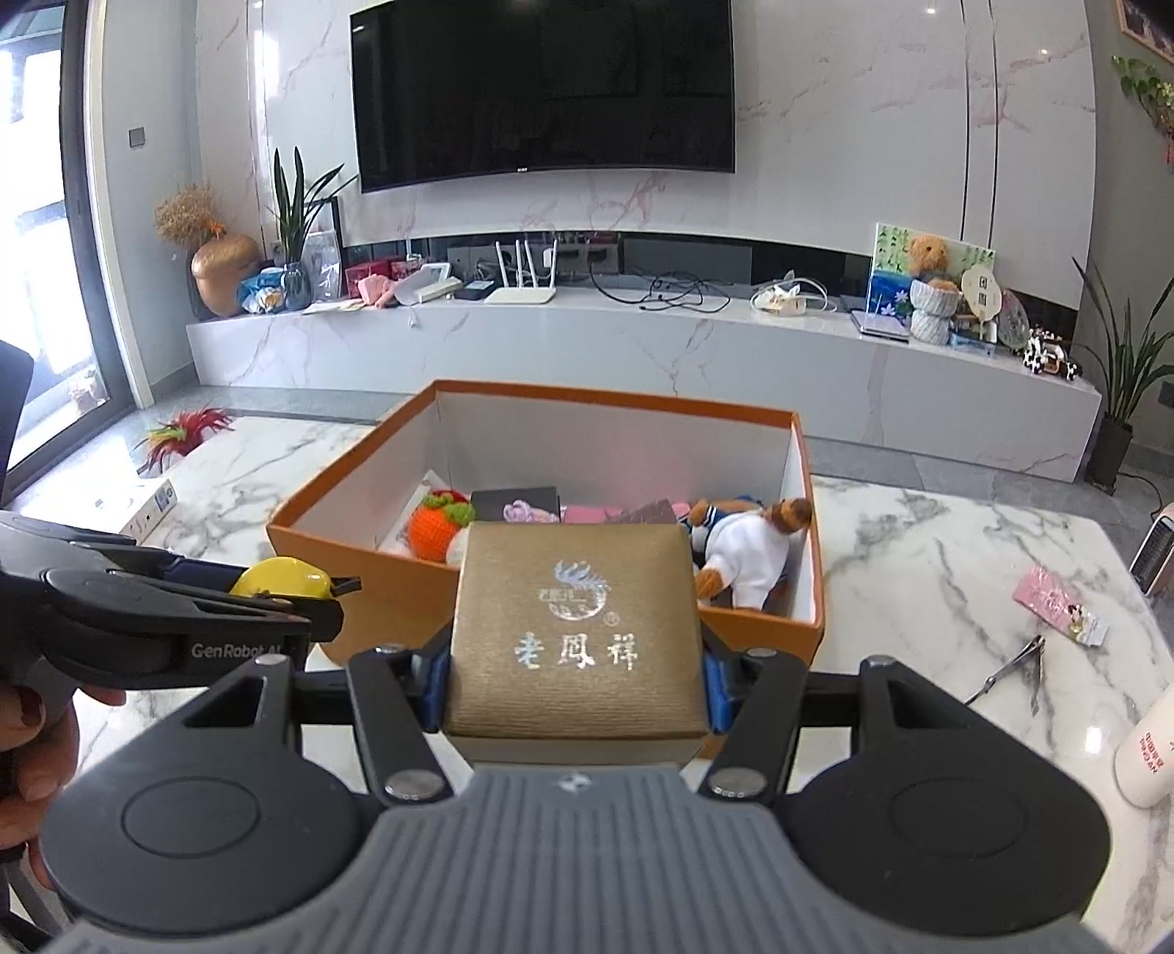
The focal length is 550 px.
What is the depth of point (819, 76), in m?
1.071
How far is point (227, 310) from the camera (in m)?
1.843
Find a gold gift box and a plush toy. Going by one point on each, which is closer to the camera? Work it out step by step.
Gold gift box: pixel (577, 630), depth ≈ 10.8 cm
Plush toy: pixel (446, 511), depth ≈ 37.3 cm
Comparison: 10.8 < 37.3
Answer: gold gift box
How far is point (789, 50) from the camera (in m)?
1.053
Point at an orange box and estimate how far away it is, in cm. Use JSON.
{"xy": [609, 448], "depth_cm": 43.0}
